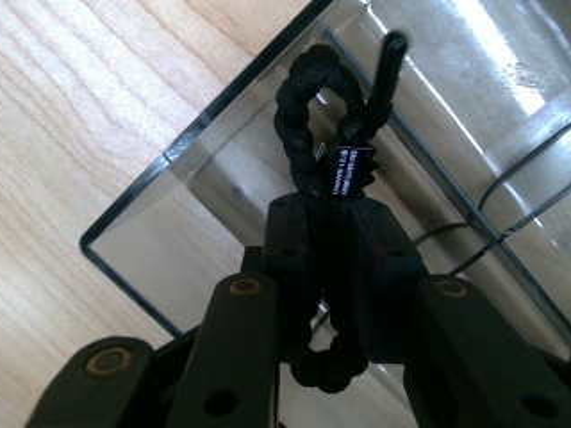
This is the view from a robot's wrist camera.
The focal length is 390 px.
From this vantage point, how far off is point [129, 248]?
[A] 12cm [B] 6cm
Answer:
A
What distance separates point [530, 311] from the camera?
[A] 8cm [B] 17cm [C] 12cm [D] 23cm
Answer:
C
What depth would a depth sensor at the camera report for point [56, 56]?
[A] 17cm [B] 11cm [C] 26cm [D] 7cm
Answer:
B
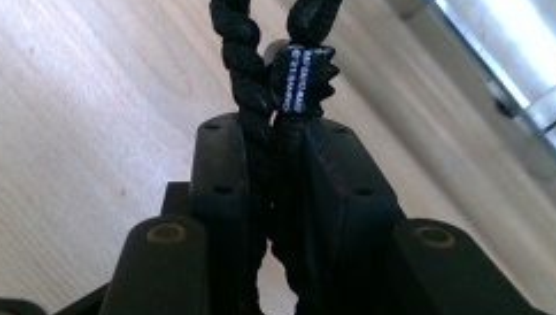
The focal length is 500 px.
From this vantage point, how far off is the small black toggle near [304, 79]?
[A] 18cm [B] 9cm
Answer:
B
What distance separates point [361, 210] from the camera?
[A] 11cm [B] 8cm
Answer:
B
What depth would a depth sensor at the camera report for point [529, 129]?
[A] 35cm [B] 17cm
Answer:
B
